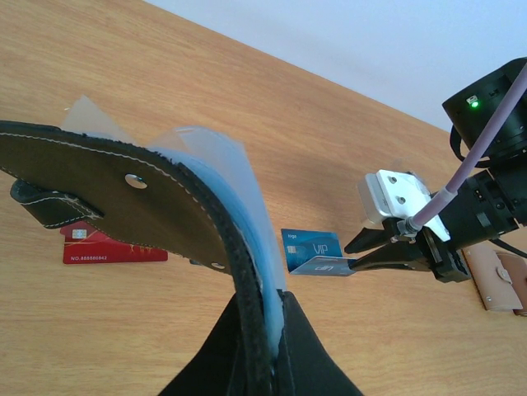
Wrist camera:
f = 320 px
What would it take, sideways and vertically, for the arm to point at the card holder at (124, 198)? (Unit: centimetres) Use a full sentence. Lining up the fingers on the card holder at (124, 198) means moving them 4.9 cm to the left and 2.1 cm up.
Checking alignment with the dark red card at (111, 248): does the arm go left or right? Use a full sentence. The side of the gripper that the dark red card at (111, 248) is on is the left.
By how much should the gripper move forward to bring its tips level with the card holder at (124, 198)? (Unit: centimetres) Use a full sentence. The approach-axis offset between the TCP and the card holder at (124, 198) is 3.0 cm.
